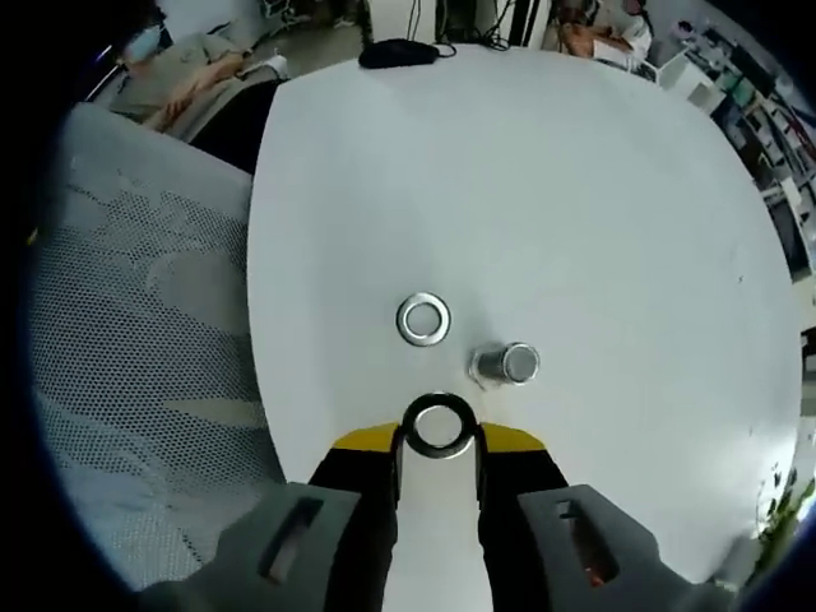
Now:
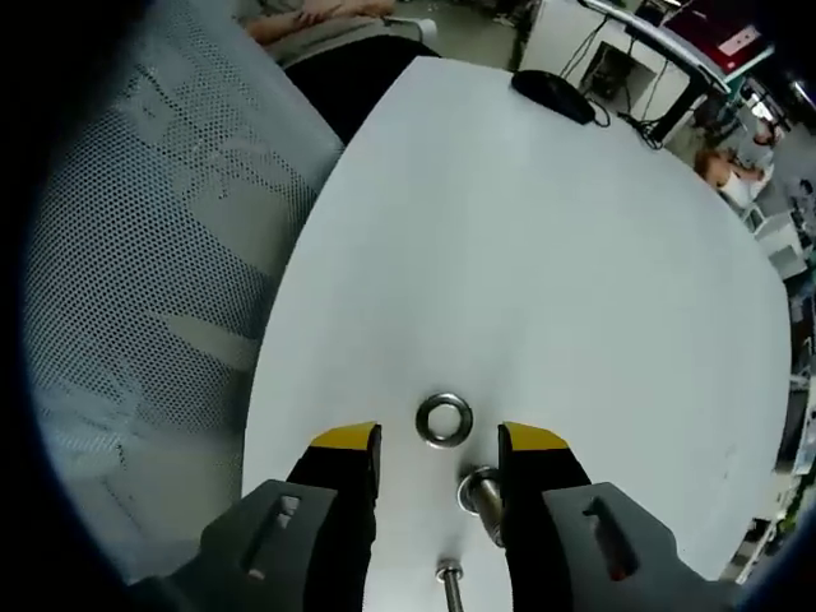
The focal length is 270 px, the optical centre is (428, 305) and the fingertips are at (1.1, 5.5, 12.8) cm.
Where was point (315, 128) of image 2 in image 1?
[225, 173]
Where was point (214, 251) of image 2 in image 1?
[193, 329]
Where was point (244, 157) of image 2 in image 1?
[179, 228]
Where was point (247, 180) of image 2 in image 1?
[190, 249]
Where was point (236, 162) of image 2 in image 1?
[175, 235]
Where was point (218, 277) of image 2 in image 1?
[208, 353]
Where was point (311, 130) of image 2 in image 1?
[223, 176]
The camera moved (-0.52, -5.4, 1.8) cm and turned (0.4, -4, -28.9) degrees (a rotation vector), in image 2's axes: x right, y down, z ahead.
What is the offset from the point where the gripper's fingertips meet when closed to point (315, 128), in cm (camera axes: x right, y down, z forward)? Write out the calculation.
Same point in image 1: (225, 173)
Lens distortion: too large to triangulate
Estimated depth ≈ 18.3 cm
Right of the camera ≈ -9.9 cm
Down from the camera ≈ -15.5 cm
From the fingertips = (right, down, depth) - fingertips = (-9.9, -15.5, 18.3) - (1.1, 5.5, 12.8) = (-11.0, -21.0, 5.5) cm
If I closed now, would that point be between the fingertips? no
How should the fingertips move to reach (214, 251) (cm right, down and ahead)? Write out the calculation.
Same point in image 1: (193, 329)
Lens distortion: too large to triangulate
Estimated depth ≈ 15.3 cm
Right of the camera ≈ -16.1 cm
Down from the camera ≈ -4.1 cm
From the fingertips = (right, down, depth) - fingertips = (-16.1, -4.1, 15.3) - (1.1, 5.5, 12.8) = (-17.2, -9.6, 2.5) cm
If I closed now, would that point be between the fingertips? no
